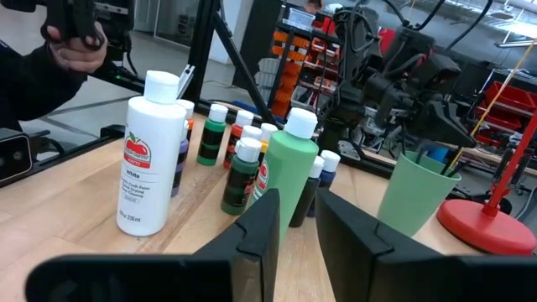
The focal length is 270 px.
Q: With 12 o'clock as straight ahead, which is closer to the direction of the white cap seen at (x=161, y=91) for a viewer in front of the camera looking back at it: 3 o'clock or 9 o'clock?
A: 3 o'clock.
Q: Sorting the image centre and the white cap seen at (x=161, y=91) by x descending, which comes first, the centre or the object?
A: The centre.
Q: If this photo were rotated 90 degrees clockwise, would the tall green paint bottle seen at (x=291, y=151) be above or below the white bottle seen at (x=155, y=116)?
A: Below.
